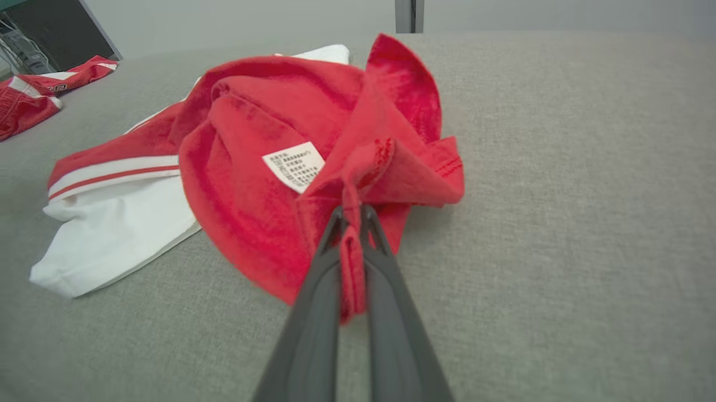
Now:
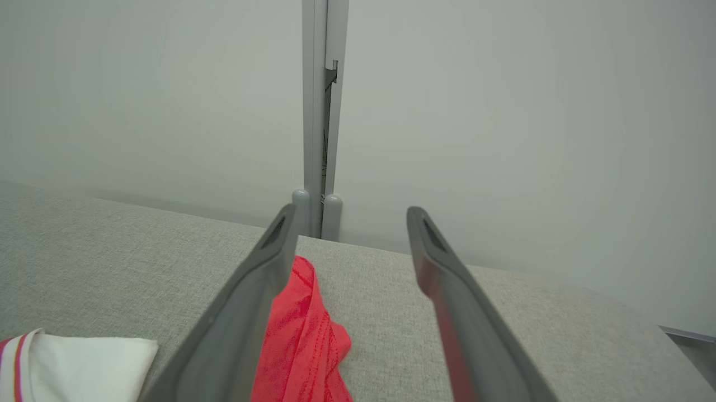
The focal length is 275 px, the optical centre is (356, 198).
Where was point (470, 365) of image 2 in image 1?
on the gripper
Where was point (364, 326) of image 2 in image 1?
[496, 41]
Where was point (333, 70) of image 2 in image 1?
out of view
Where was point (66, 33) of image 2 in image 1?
out of view
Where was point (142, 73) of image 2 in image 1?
out of view
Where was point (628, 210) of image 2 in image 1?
out of view
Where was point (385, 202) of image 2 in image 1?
[490, 30]
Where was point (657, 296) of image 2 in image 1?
out of view
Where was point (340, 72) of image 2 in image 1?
out of view
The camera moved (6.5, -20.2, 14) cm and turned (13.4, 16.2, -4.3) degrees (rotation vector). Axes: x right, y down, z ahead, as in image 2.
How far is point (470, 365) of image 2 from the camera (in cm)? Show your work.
Same point in image 1: it moves with the camera, so can't triangulate
Depth by eye ≈ 5.8 cm
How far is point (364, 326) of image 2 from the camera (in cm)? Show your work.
Same point in image 1: (496, 41)
Lens distortion: small
Corrected for the turn = (496, 41) rotated by (-13.4, -16.2, 4.3) degrees = (408, 134)
Disparity in y = 134 − 326 = -192 px
Pixels from centre = 134 − 198 = -64 px
Depth = (focal length × move down − pixels from centre × move ahead) / disparity = (275 × (-20.2) − (-64) × 14) / (-192) = (-5555 − (-896)) / (-192) = -4659 / (-192) = 24.3 cm
